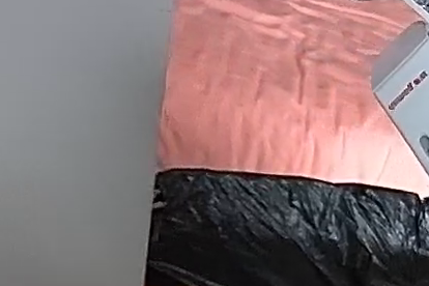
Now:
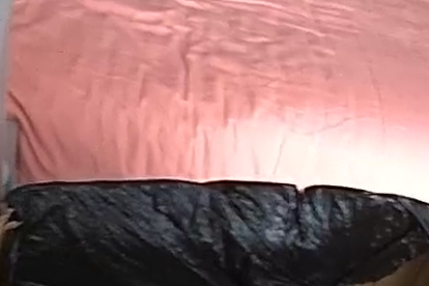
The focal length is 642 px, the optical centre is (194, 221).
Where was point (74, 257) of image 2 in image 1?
[208, 241]
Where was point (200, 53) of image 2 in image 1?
[315, 60]
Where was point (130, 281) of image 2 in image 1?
[256, 269]
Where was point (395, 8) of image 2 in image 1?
out of view
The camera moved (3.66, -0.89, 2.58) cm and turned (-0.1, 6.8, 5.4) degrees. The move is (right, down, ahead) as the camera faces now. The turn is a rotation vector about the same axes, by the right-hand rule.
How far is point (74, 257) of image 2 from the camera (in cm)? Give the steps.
Match in image 1: (208, 241)
Lens distortion: small
Without the rotation = (208, 241) rotated by (0.1, -6.8, -5.4) degrees = (134, 242)
Parallax in x = 134 − 74 = 60 px
Pixels from centre = 134 − 194 = -60 px
Depth = (focal length × move right − pixels from centre × move ahead) ÷ parallax = (642 × 3.66 − (-60) × 2.58) ÷ 60 = (2349.72 − (-154.8)) ÷ 60 = 2504.52 ÷ 60 = 41.7 cm
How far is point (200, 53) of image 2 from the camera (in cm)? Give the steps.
Match in image 1: (315, 60)
Lens distortion: too large to triangulate
Estimated depth ≈ 90.8 cm
